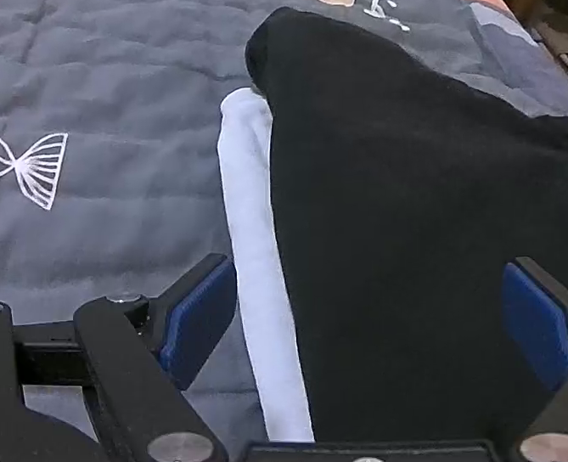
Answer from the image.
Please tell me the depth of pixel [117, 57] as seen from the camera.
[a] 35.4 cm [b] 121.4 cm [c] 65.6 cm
[a] 35.4 cm
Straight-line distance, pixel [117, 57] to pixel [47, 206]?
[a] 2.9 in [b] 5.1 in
[b] 5.1 in
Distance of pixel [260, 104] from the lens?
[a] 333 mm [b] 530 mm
[a] 333 mm
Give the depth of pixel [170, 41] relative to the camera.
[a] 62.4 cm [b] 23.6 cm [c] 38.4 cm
[c] 38.4 cm
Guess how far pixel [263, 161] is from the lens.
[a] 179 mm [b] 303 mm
[b] 303 mm
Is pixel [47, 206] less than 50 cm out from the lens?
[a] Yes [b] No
[a] Yes
